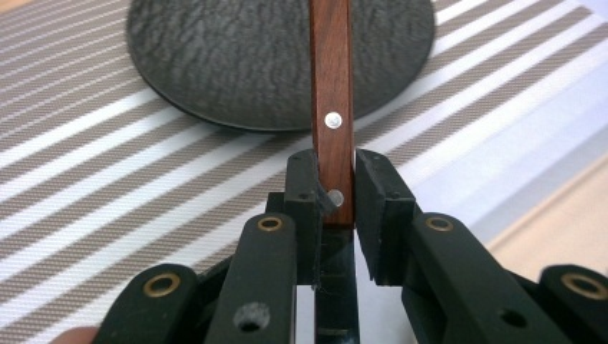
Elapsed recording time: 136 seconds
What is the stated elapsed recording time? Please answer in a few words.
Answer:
136 seconds
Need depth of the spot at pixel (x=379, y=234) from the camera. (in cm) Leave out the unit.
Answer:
7.7
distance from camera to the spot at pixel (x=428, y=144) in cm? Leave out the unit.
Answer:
19.3
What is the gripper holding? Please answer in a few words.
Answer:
A utensil's brown wooden handle
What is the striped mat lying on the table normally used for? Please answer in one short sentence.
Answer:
It is normally used to protect a table surface beneath dishes and cutlery.
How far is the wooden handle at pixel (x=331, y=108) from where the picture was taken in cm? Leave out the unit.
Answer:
10.3
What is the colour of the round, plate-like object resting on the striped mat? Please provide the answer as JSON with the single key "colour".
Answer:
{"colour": "black"}
